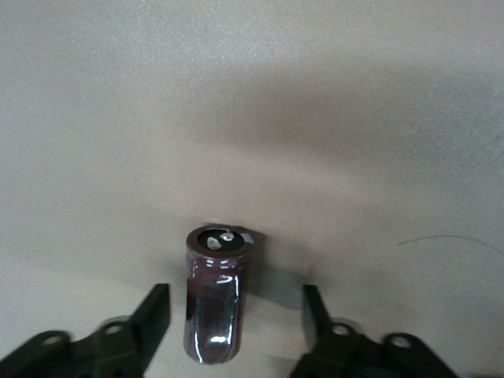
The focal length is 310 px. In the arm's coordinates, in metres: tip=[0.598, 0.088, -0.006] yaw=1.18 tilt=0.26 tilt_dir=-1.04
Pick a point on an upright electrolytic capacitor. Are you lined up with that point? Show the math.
Upright electrolytic capacitor: at (216, 295)
Where the gripper would land: (235, 307)
Error right in the image: about -0.001 m
Error up in the image: about 0.027 m
Image right, in the arm's axes = (cos(yaw), sin(yaw)) = (cos(1.18), sin(1.18)) = (0.381, 0.925)
Image up, in the arm's axes = (-sin(yaw), cos(yaw)) = (-0.925, 0.381)
Move = error right * image right + error up * image up = -0.001 * (0.381, 0.925) + 0.027 * (-0.925, 0.381) = (-0.025, 0.009) m
Goal = tip + move = (0.598, 0.088) + (-0.025, 0.009) = (0.573, 0.097) m
Distance to move = sqrt((-0.025)^2 + 0.009^2) = 0.027 m
Lined up (within 0.02 m)? 0.027 >= 0.02, so no
